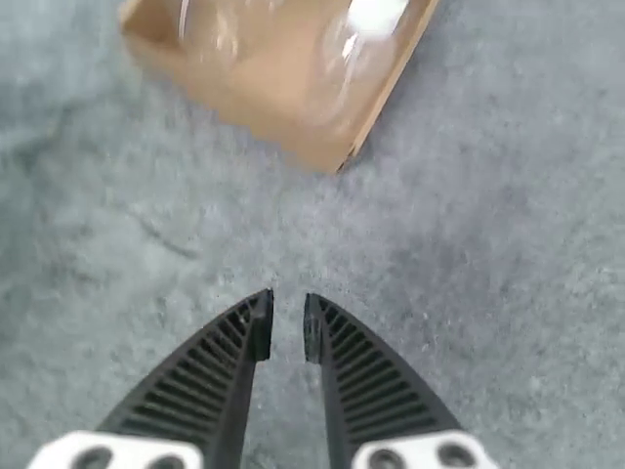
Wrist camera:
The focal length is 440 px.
the spot at (563, 109) distance to camera: 34.5 centimeters.
the spot at (278, 395) distance to camera: 27.8 centimeters.
the spot at (72, 223) distance to camera: 28.2 centimeters.
the spot at (538, 111) distance to camera: 34.1 centimeters.
the spot at (139, 319) distance to camera: 27.7 centimeters.
the spot at (108, 358) distance to camera: 27.1 centimeters.
depth at the spot at (271, 208): 30.2 centimeters.
